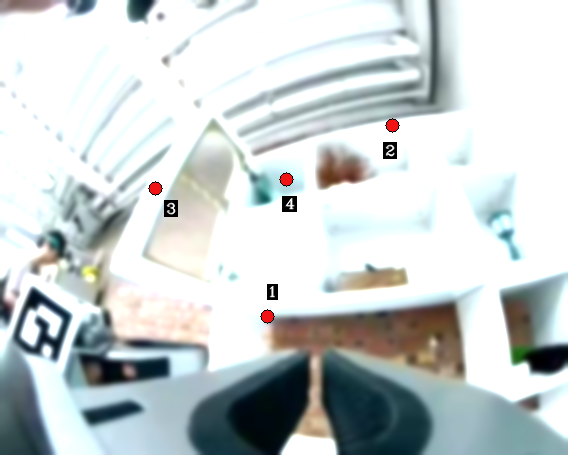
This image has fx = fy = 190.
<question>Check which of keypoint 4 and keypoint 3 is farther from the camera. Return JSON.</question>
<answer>{"value": "keypoint 4"}</answer>
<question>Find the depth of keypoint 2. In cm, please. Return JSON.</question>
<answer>{"value_cm": 63.5}</answer>
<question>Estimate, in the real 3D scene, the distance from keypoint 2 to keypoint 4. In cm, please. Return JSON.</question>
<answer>{"value_cm": 52.3}</answer>
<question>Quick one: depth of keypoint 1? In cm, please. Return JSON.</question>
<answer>{"value_cm": 71.2}</answer>
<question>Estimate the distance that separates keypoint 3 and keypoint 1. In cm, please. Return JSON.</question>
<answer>{"value_cm": 58.4}</answer>
